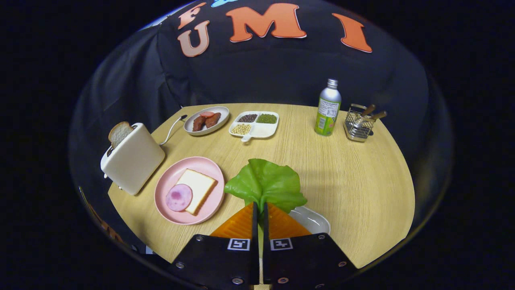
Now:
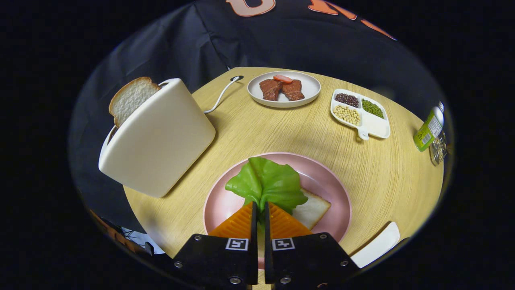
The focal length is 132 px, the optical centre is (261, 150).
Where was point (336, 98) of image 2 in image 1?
[238, 120]
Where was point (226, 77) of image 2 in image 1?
[175, 117]
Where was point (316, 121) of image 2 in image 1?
[221, 138]
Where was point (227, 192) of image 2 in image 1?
[168, 183]
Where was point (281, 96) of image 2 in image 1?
[204, 127]
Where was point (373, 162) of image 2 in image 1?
[256, 155]
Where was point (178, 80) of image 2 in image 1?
[142, 124]
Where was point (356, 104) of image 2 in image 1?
[253, 120]
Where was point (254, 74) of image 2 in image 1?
[193, 112]
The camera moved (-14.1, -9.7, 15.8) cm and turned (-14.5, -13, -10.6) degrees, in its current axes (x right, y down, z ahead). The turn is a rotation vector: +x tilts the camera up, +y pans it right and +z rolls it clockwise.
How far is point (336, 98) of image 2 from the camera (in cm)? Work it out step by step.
In image 1: (238, 120)
Lens distortion: too large to triangulate
Depth by eye ≈ 28.1 cm
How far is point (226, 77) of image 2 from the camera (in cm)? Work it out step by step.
In image 1: (175, 117)
Lens distortion: too large to triangulate
Depth by eye ≈ 50.6 cm
